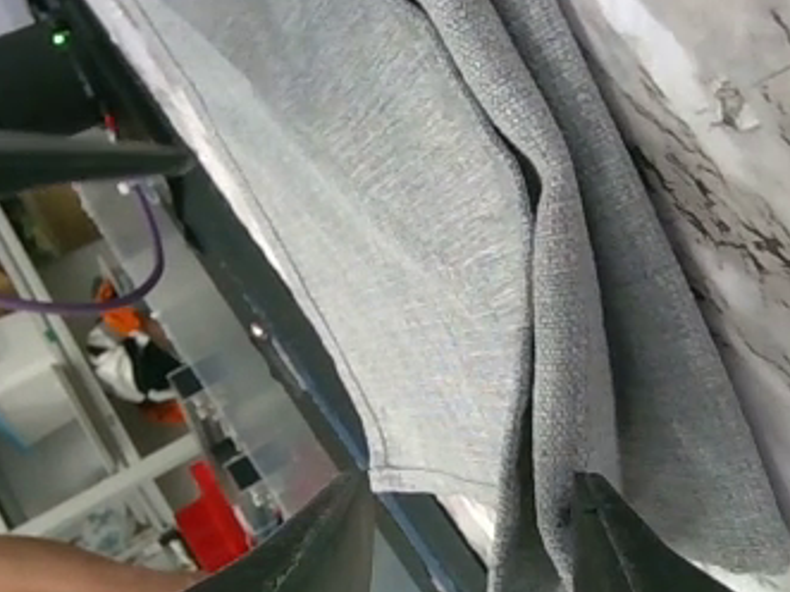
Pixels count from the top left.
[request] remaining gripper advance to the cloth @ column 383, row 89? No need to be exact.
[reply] approximately 0.11 m
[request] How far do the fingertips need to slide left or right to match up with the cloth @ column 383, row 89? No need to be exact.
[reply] 0.02 m to the left
